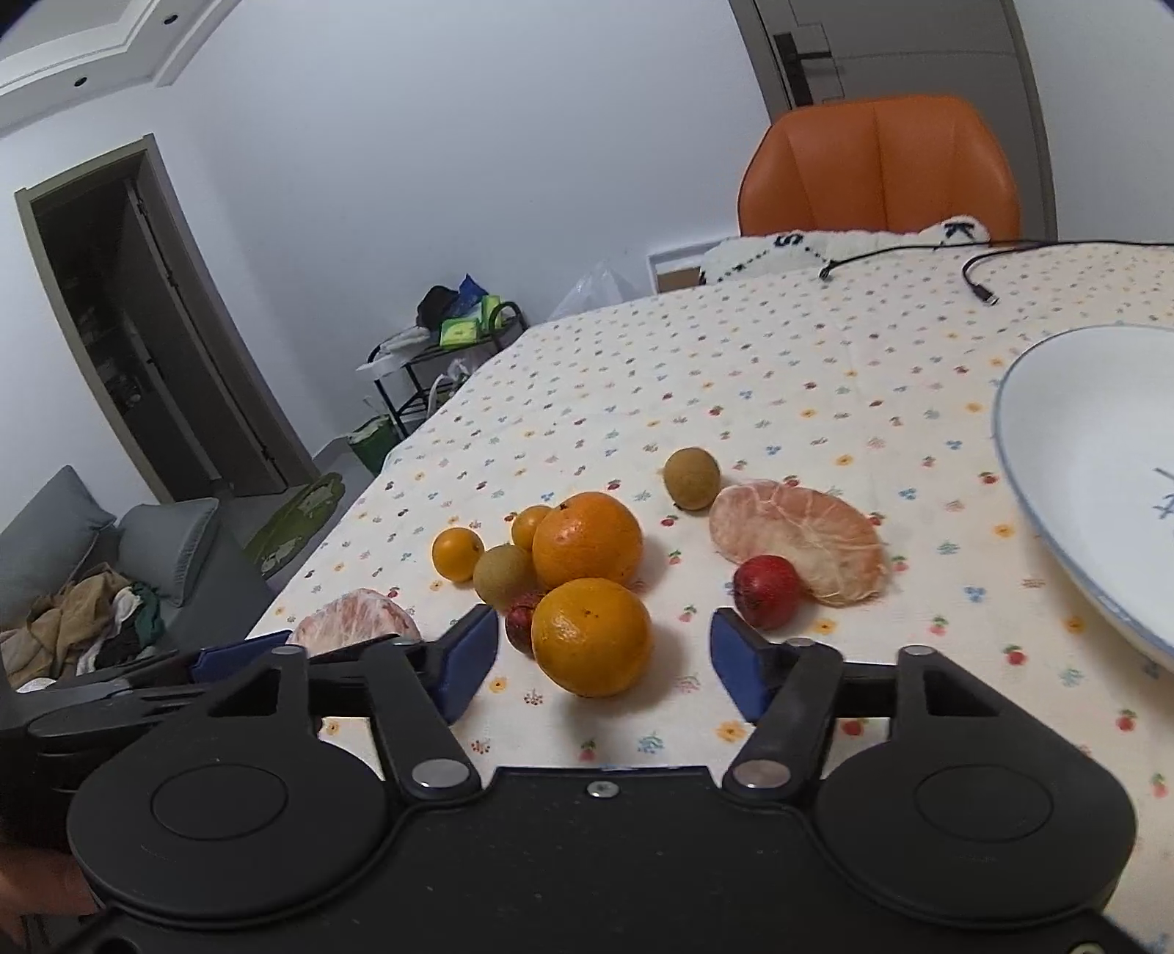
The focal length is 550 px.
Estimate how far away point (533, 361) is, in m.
0.470
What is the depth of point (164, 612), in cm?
109.3
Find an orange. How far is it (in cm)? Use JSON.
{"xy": [591, 635], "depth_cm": 16.1}
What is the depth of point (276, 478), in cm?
254.7
